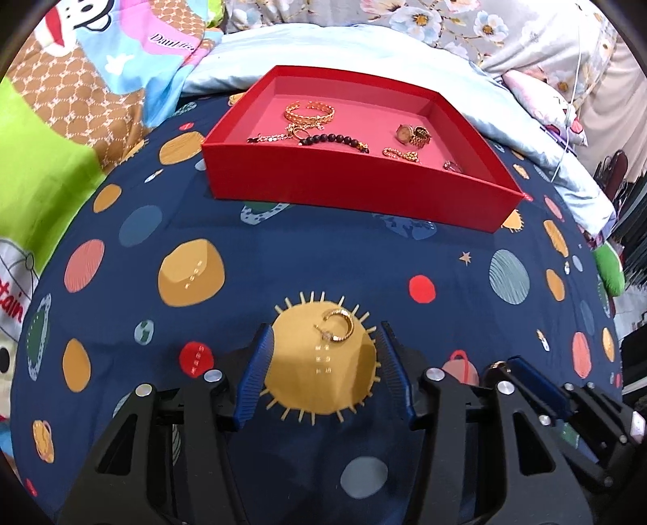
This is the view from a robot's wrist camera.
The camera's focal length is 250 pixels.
Input: Which has the larger depth value, point <362, 125> or point <273, 283>?
Output: point <362, 125>
Input: Find the depth of point <372, 151>. Report lengths in m. Just the number.
Output: 0.229
Input: What's the distance to point <453, 361> from the camera position, in m? Just the number.
Output: 0.126
Input: Need to know the nearer one: point <464, 147> or point <197, 390>.
Output: point <197, 390>
Input: depth from camera for point <455, 94>
Report lengths in m. Just the number.
Output: 0.354
Input: Point <464, 147> is how far from point <197, 390>, in m? Just the number.
Output: 0.309
